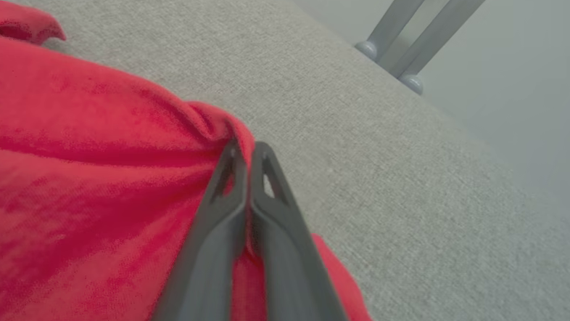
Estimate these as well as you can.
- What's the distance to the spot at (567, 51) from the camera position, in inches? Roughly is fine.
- From where the picture was taken, the spot at (567, 51) is about 18 inches away.
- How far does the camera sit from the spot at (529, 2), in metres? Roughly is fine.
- The depth of the spot at (529, 2) is 0.46 metres.
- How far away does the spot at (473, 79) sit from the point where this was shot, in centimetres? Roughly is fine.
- The depth of the spot at (473, 79) is 54 centimetres.
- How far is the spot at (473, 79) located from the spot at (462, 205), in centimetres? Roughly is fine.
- The segment joining the spot at (473, 79) and the spot at (462, 205) has a length of 38 centimetres.
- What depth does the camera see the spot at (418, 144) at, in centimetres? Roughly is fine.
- In this image, the depth of the spot at (418, 144) is roughly 25 centimetres.
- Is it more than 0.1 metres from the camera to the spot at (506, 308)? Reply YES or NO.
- YES
